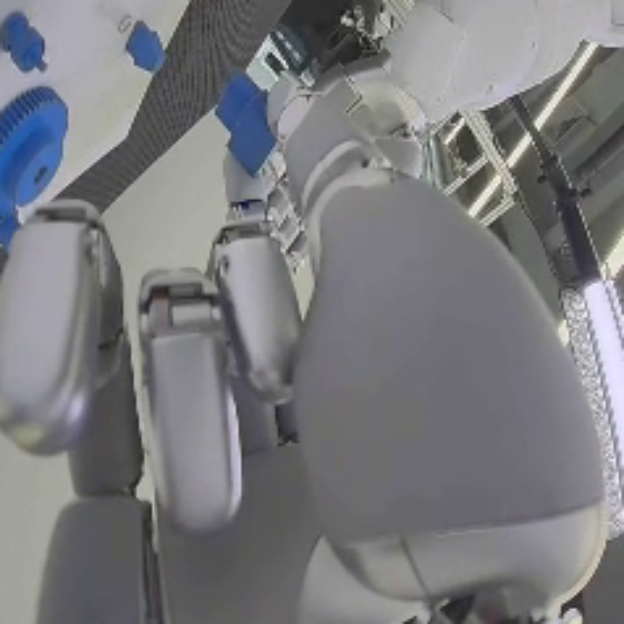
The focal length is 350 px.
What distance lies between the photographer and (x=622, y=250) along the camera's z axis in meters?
1.35

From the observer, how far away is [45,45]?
11.7 centimetres

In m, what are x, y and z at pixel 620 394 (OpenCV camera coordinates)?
(0.517, 0.139, 0.465)

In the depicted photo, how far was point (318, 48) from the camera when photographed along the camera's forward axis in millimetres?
1422

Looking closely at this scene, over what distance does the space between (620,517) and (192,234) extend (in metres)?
1.15

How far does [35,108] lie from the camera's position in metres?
0.13

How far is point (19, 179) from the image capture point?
13.2cm

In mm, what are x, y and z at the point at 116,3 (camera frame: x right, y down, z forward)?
(-109, -126, 143)

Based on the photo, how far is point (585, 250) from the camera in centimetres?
54.0

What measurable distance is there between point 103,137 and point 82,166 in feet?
0.08

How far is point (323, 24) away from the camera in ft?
4.55

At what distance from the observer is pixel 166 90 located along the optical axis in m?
0.31

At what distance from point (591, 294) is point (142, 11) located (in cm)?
73.0

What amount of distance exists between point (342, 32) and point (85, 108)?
1537mm

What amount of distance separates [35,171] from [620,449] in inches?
29.97

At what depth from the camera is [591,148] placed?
8.523 feet

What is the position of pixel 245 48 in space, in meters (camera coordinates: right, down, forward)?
(-0.109, -0.321, 0.477)

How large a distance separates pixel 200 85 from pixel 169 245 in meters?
0.66
